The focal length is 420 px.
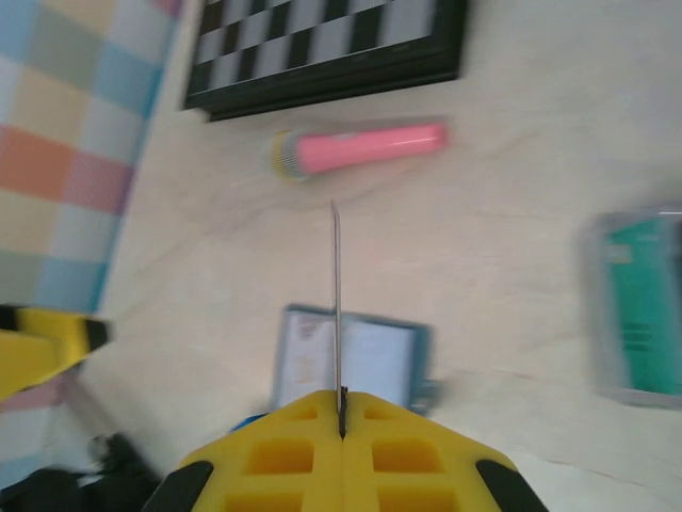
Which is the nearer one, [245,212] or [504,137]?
[504,137]

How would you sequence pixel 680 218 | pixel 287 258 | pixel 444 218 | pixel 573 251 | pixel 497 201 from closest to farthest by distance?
1. pixel 680 218
2. pixel 573 251
3. pixel 497 201
4. pixel 444 218
5. pixel 287 258

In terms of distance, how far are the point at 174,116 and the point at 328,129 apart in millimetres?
313

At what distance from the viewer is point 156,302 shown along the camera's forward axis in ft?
1.884

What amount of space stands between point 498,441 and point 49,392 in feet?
2.421

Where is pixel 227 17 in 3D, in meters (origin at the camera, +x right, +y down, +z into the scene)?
(-0.131, -0.289, 0.500)

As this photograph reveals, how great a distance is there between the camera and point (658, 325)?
0.695ft

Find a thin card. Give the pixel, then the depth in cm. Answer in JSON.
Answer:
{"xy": [375, 357], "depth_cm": 34.7}

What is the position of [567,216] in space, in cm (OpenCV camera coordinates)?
(15.9, -2.8, 28.5)

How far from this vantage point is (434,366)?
326 mm

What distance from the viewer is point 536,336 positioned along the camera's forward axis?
286 mm

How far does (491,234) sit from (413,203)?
7.3cm

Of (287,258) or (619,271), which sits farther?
(287,258)

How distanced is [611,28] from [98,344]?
0.425 m

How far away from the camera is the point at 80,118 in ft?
2.098

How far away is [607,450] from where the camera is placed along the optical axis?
25.2 cm

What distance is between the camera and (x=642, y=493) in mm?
240

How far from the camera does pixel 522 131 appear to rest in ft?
1.021
